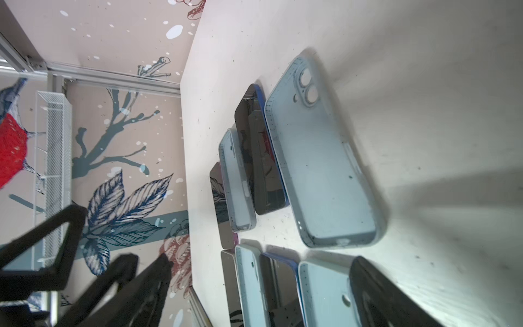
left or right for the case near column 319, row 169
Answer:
Pretty sure it's right.
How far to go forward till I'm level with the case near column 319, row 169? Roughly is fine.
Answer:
3 in in the pointing direction.
